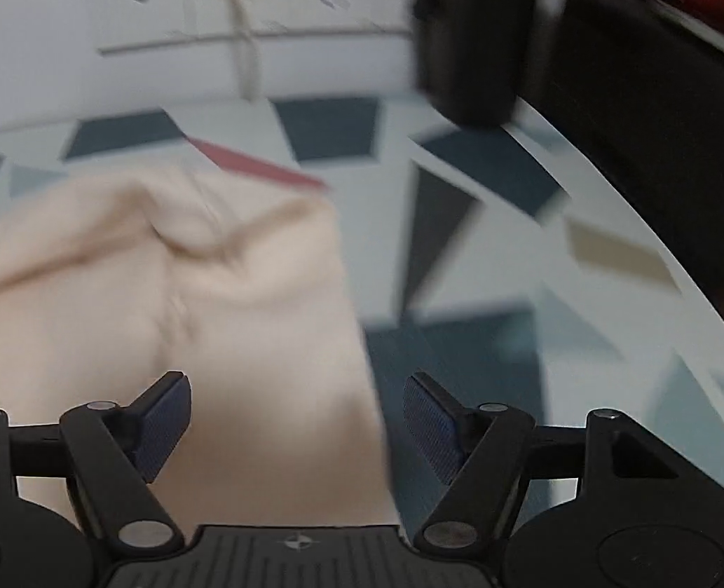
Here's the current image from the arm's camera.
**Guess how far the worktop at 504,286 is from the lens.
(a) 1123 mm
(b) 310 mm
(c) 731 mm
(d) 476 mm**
b

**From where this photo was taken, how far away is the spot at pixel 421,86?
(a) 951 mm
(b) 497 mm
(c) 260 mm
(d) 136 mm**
b

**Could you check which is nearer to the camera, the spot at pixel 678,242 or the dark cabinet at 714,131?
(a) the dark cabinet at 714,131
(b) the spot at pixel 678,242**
a

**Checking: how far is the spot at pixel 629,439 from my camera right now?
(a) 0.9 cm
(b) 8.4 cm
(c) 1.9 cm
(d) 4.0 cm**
b

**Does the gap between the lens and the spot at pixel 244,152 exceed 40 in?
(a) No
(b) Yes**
a

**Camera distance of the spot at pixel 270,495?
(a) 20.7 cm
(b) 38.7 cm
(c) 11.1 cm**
a

